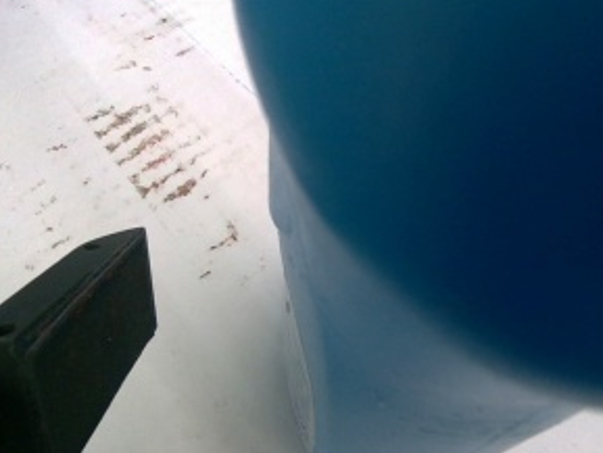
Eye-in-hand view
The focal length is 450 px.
| sensor-to-surface at (11,207) distance | 8.0 inches |
| camera distance the surface at (188,172) minus the surface at (303,431) | 2.2 inches |
| depth at the surface at (213,358) | 6.8 inches |
| the surface at (259,410) distance from viewpoint | 6.4 inches |
| the surface at (53,239) camera distance | 7.7 inches |
| the surface at (23,115) range from camera | 9.1 inches |
| Euclidean the surface at (11,207)–the surface at (53,239) | 1.1 inches |
